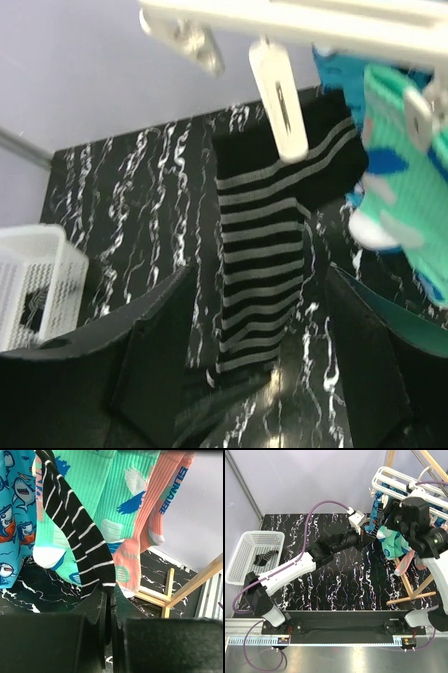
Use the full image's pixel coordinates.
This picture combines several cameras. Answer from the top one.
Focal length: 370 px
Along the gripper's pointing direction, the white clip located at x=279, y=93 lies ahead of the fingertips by 6.8 centimeters.
